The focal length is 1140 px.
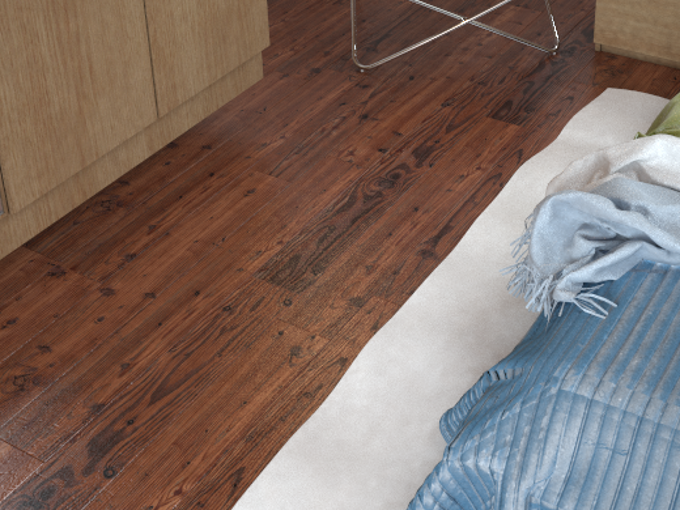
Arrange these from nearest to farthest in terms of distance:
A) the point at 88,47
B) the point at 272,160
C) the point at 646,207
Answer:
the point at 646,207 < the point at 88,47 < the point at 272,160

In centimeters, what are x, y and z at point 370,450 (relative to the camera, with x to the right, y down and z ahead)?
(6, 34, 216)

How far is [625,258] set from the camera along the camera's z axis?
204cm

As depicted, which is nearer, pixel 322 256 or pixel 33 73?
pixel 33 73

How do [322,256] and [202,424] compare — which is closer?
[202,424]

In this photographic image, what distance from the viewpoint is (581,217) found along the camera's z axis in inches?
83.3

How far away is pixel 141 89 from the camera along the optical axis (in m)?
2.64

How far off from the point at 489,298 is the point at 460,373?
9.0 inches

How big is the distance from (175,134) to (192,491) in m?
1.00

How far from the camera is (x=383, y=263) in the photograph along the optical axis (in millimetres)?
2617

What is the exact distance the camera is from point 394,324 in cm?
242

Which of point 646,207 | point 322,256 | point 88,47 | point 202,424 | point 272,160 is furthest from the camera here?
point 272,160

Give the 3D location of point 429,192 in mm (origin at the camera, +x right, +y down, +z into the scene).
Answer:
(219, -150, 2830)

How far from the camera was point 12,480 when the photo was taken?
219cm

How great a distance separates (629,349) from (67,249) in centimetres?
137

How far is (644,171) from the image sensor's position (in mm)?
2210

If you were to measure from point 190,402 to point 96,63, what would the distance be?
0.74 metres

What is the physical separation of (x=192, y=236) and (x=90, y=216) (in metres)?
0.27

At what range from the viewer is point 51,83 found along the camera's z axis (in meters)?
2.39

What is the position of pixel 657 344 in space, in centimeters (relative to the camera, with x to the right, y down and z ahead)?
(52, 15, 192)

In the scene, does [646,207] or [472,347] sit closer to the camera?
[646,207]

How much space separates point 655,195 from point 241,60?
1.22m

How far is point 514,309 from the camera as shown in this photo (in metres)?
2.43
